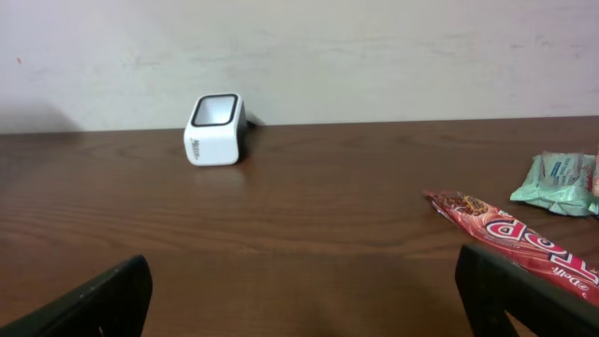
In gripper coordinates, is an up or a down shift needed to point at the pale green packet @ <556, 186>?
down
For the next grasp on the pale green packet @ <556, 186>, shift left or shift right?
right
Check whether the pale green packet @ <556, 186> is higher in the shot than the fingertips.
yes
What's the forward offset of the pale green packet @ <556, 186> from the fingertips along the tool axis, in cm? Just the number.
23
